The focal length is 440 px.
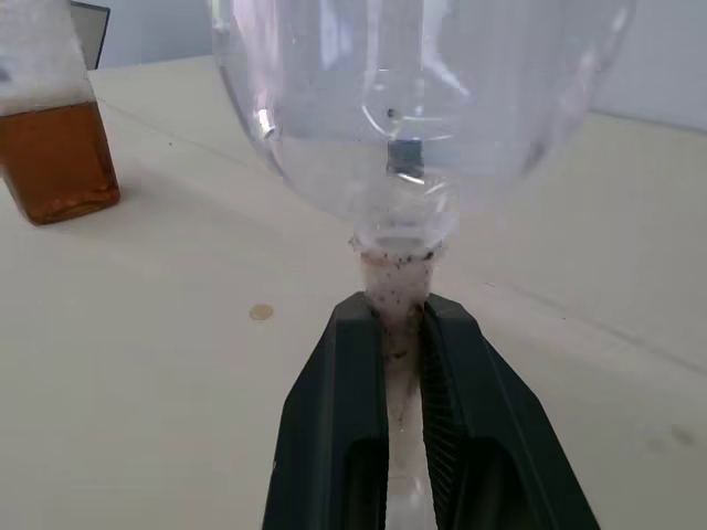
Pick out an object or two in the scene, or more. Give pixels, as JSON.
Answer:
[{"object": "wine glass", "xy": [409, 123]}]

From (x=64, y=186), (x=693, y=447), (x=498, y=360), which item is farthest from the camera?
(x=64, y=186)

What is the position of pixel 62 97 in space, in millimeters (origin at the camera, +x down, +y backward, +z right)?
(-92, -228, -155)

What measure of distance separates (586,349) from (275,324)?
0.448 ft

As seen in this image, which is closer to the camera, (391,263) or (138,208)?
(391,263)

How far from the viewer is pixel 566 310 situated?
206 millimetres

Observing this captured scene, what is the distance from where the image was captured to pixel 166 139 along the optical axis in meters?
0.373

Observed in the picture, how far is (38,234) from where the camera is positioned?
25.1 centimetres

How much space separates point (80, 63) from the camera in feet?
0.751

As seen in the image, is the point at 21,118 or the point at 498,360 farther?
the point at 21,118

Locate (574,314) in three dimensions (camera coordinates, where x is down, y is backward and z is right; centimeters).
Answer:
(2.3, -20.4, 10.8)

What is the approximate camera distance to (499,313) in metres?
0.203

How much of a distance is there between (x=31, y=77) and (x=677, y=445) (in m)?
0.325

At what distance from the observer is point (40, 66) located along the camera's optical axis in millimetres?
216

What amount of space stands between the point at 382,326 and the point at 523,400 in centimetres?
2.9

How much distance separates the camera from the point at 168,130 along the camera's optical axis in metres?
0.390

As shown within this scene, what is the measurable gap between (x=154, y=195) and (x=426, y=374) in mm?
268

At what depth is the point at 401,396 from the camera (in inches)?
3.53
